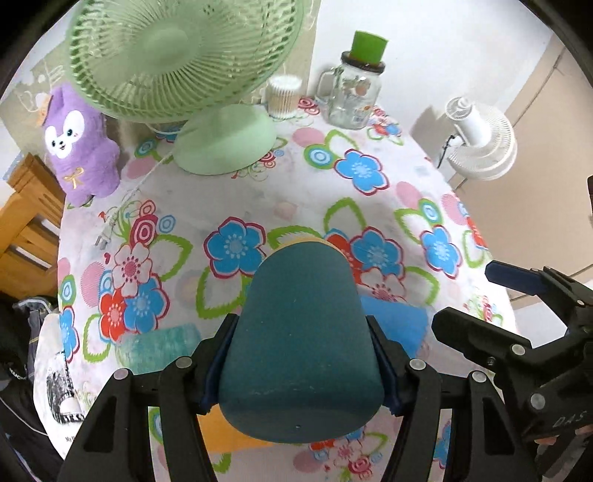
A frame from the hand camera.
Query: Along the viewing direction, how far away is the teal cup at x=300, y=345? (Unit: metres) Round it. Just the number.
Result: 0.07
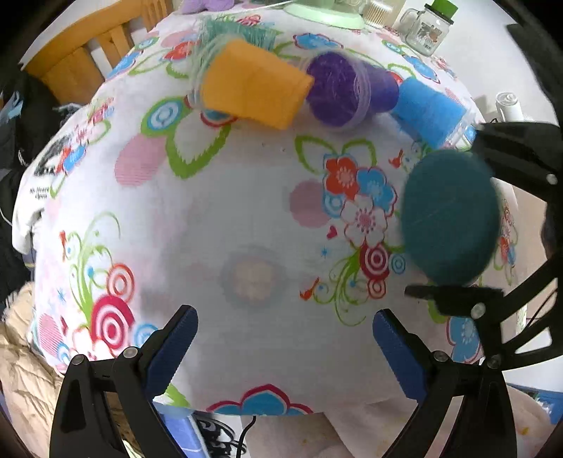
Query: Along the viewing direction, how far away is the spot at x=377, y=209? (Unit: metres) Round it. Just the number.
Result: 0.16
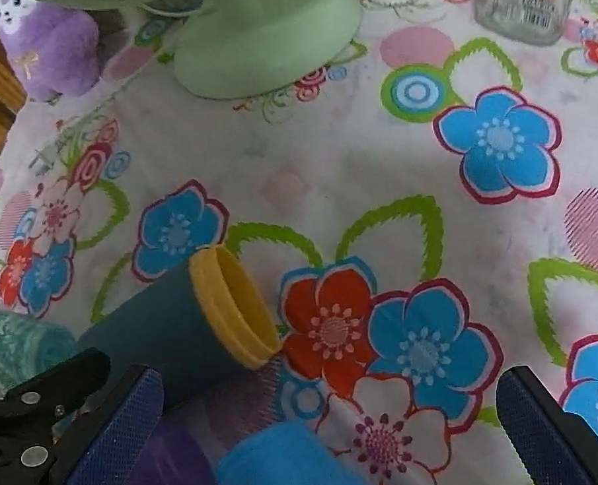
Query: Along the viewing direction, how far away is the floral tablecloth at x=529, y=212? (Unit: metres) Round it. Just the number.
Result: 0.21
